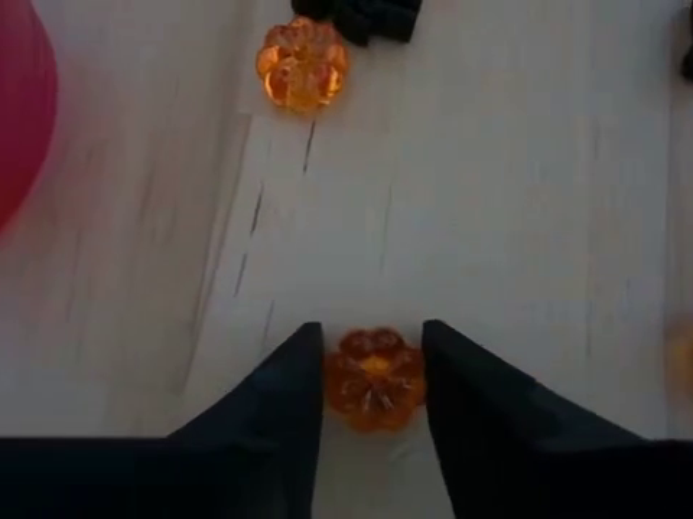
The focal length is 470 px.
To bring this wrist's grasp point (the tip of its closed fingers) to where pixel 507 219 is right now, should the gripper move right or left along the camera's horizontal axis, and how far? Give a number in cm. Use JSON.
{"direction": "right", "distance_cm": 3.4}

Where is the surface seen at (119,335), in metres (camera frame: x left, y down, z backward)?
(0.052, 0.017, -0.107)

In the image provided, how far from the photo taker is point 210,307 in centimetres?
10.9

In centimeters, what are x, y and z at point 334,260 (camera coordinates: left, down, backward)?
(0.3, 0.0, -11.3)

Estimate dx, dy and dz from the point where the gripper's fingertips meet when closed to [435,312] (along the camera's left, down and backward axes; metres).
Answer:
(-0.015, -0.007, -0.003)

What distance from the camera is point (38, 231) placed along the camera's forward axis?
0.360 feet

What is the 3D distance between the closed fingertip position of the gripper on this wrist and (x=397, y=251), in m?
0.023

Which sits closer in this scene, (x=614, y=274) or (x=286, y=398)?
(x=286, y=398)

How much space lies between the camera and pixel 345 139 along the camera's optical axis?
4.68 inches

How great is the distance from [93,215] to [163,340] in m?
0.035

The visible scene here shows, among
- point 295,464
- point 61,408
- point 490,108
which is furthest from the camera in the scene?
point 490,108

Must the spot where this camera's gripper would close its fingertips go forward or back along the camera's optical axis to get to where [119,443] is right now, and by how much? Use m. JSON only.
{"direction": "back", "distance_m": 0.074}

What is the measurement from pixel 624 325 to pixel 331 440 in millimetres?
74

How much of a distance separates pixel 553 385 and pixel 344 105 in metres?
0.084

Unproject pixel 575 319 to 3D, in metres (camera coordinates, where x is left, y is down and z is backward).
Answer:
(-0.054, 0.014, -0.114)

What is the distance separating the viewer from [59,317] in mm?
106

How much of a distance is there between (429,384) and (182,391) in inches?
2.15

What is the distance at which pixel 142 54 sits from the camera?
120 millimetres

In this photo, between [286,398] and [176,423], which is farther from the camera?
[176,423]

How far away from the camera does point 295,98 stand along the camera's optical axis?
116 millimetres

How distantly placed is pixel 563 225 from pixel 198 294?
3.53 inches

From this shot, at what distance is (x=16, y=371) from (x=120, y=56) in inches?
3.20

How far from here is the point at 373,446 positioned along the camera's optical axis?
106 mm

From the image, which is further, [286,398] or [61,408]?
[61,408]

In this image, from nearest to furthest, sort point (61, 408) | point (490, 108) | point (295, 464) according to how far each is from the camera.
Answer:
point (295, 464) → point (61, 408) → point (490, 108)

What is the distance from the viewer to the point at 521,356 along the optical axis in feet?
0.366

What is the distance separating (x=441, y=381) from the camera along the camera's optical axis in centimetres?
9.0
